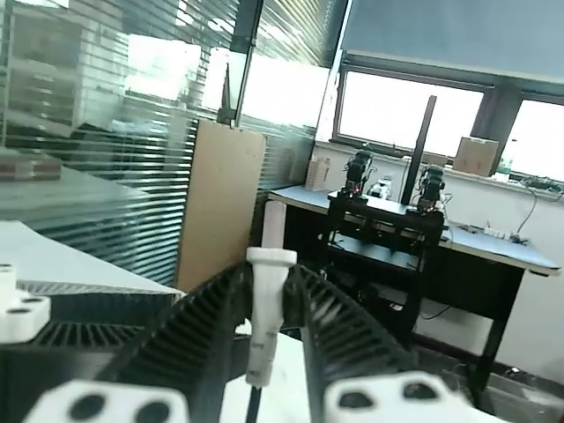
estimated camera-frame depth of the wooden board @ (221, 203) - 1.34m
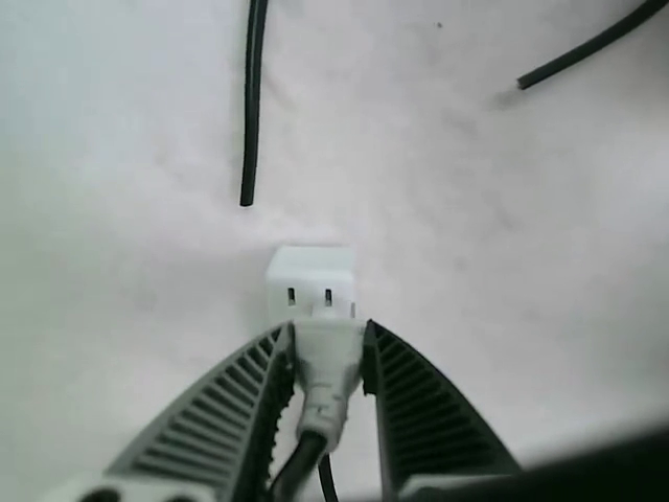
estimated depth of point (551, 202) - 0.16m
